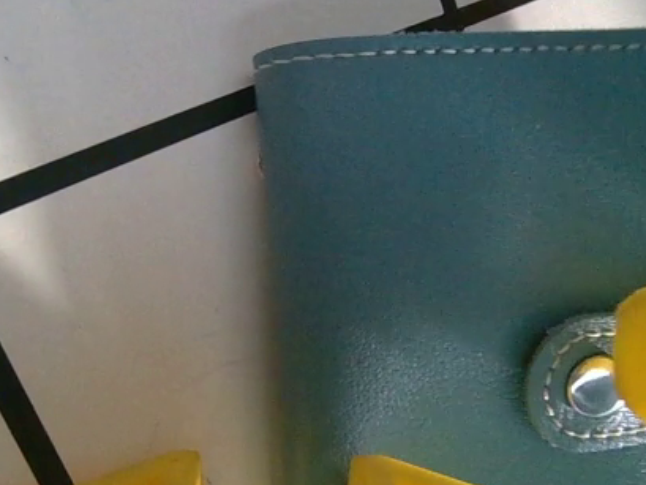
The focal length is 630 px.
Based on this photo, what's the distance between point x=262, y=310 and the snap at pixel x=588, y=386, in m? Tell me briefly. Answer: A straight line from point x=262, y=310 to the snap at pixel x=588, y=386 would be 0.052 m long.
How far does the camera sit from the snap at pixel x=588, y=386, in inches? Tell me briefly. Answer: The snap at pixel x=588, y=386 has a depth from the camera of 4.0 in.
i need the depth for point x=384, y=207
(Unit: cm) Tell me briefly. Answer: From where the picture was taken, point x=384, y=207 is about 9.5 cm away.
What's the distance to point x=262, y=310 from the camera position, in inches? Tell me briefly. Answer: Point x=262, y=310 lies at roughly 4.0 in from the camera.
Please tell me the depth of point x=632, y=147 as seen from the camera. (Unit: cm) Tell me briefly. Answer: Relative to the camera, point x=632, y=147 sits at a depth of 10.0 cm.
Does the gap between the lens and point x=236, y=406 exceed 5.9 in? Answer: no
